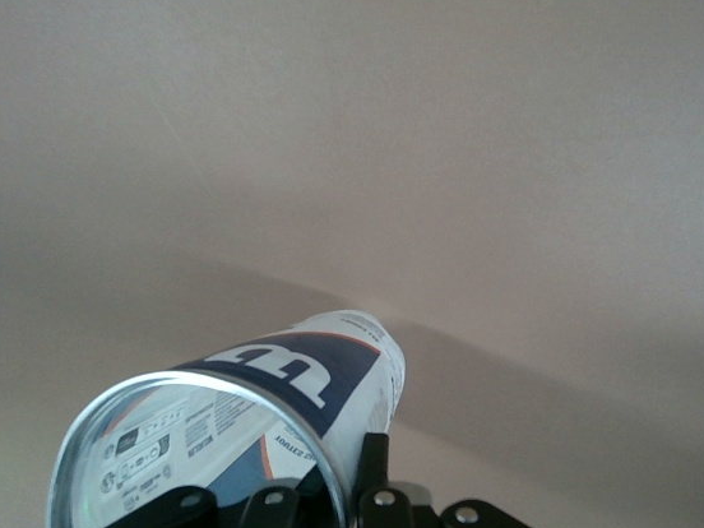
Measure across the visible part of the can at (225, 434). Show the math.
Physical size ≈ 8.3 cm
Endpoints: (80, 415), (359, 453)
Size in the image = √((359 − 80)² + (453 − 415)²) = 282 px
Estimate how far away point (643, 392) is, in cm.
34.2
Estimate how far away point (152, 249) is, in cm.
36.8
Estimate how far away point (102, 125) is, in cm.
35.4
